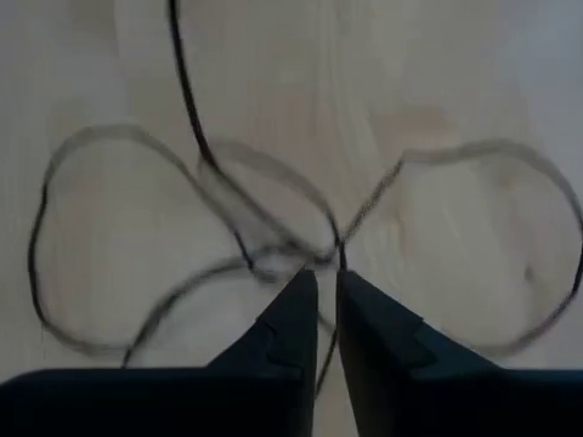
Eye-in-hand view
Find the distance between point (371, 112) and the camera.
approx. 21.7 centimeters
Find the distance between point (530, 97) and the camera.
approx. 21.8 centimeters
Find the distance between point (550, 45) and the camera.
approx. 22.7 centimeters
